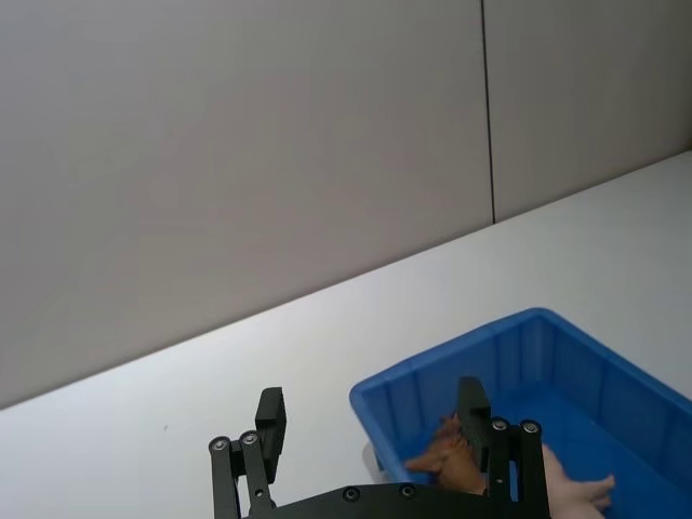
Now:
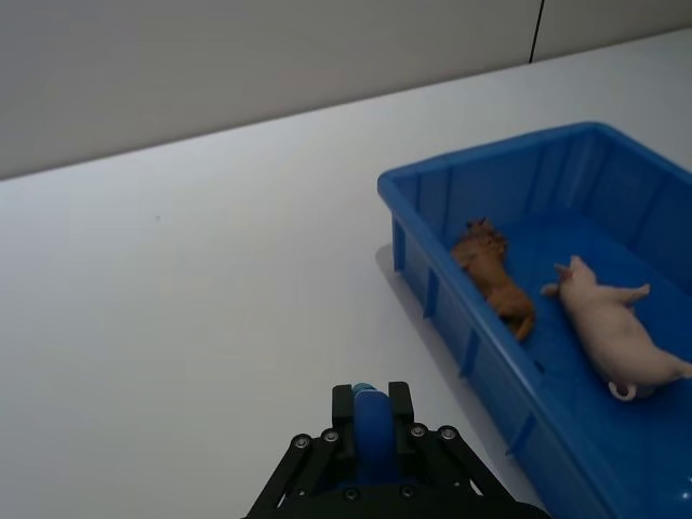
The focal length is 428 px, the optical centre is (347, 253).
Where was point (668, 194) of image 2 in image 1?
[612, 377]
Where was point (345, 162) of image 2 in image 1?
[334, 349]
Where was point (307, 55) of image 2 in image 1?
[295, 252]
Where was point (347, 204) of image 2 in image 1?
[336, 397]
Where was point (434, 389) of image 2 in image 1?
out of view
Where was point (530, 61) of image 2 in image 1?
[493, 221]
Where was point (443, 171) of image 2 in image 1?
[408, 376]
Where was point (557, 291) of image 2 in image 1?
hidden
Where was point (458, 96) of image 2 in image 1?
[433, 266]
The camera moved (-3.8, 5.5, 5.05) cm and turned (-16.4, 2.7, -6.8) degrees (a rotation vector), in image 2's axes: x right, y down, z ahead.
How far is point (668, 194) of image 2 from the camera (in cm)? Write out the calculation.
Same point in image 1: (612, 377)
Lens distortion: small
With the camera's turn undone = (612, 377) rotated by (16.4, -2.7, 6.8) degrees = (565, 277)
Disparity in x = 565 − 668 = -103 px
Pixels from centre = 565 − 347 = 218 px
Depth = (focal length × move right − pixels from centre × move ahead) ÷ disparity = (428 × (-3.8) − 218 × 5.05) ÷ (-103) = (-1626.4 − 1100.9) ÷ (-103) = -2727.3 ÷ (-103) = 26.5 cm
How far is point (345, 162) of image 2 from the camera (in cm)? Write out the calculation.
Same point in image 1: (334, 349)
Lens distortion: small
With the camera's turn undone = (334, 349) rotated by (16.4, -2.7, 6.8) degrees = (310, 222)
Disparity in y = 222 − 162 = 60 px
Pixels from centre = 222 − 253 = -31 px
Depth = (focal length × move down − pixels from centre × move ahead) ÷ disparity = (428 × 5.5 − (-31) × 5.05) ÷ 60 = (2354 − (-156.55)) ÷ 60 = 2510.55 ÷ 60 = 41.8 cm
